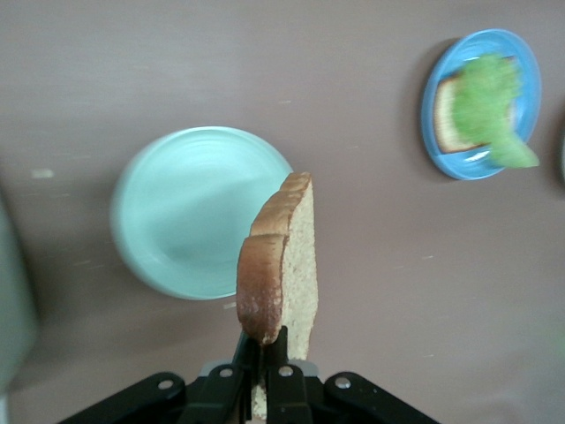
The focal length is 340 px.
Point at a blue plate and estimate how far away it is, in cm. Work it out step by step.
Position in the image: (191, 194)
Opposite edges: (153, 286), (227, 128)
Size in the image = √((227 − 153)² + (286 − 128)²) = 174 px
Actual size ≈ 19.8 cm
Depth = focal length × actual size / size in the image = 340 × 19.8 / 174 = 38.7 cm
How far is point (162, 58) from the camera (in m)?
0.353
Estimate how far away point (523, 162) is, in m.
0.492
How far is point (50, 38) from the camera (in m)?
0.321
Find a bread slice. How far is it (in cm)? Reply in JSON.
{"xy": [277, 283], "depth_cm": 13.9}
